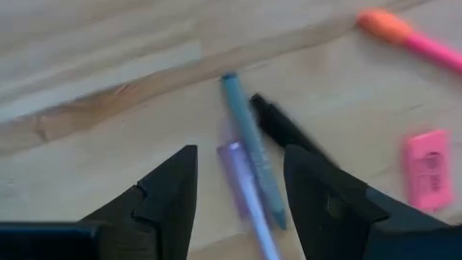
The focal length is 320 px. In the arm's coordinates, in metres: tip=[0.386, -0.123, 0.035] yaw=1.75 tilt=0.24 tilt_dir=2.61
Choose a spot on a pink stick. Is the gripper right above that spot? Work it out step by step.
Pink stick: pixel (416, 41)
Going straight down, the gripper lands at: (223, 129)
Offset right in the picture ≈ 0.096 m
Offset up in the picture ≈ 0.044 m
Picture right, in the arm's axes = (cos(yaw), sin(yaw)) = (cos(1.75), sin(1.75)) = (-0.178, 0.984)
Picture up, in the arm's axes = (-sin(yaw), cos(yaw)) = (-0.984, -0.178)
Move = offset right × picture right + offset up × picture up = 0.096 × (-0.178, 0.984) + 0.044 × (-0.984, -0.178) = (-0.060, 0.087) m
Target = tip + move = (0.386, -0.123) + (-0.060, 0.087) = (0.326, -0.036) m
Length of the move = √((-0.060)² + 0.087²) = 0.106 m
Lined up (within 0.02 m)? 0.106 ≥ 0.02, so no
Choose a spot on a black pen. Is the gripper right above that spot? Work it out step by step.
Black pen: pixel (279, 127)
Going straight down, the gripper lands at: (223, 129)
Offset right in the picture ≈ 0.028 m
Offset up in the picture ≈ 0.001 m
Picture right, in the arm's axes = (cos(yaw), sin(yaw)) = (cos(1.75), sin(1.75)) = (-0.178, 0.984)
Picture up, in the arm's axes = (-sin(yaw), cos(yaw)) = (-0.984, -0.178)
Move = offset right × picture right + offset up × picture up = 0.028 × (-0.178, 0.984) + 0.001 × (-0.984, -0.178) = (-0.006, 0.027) m
Target = tip + move = (0.386, -0.123) + (-0.006, 0.027) = (0.380, -0.096) m
Length of the move = √((-0.006)² + 0.027²) = 0.028 m
Lined up (within 0.02 m)? 0.028 ≥ 0.02, so no
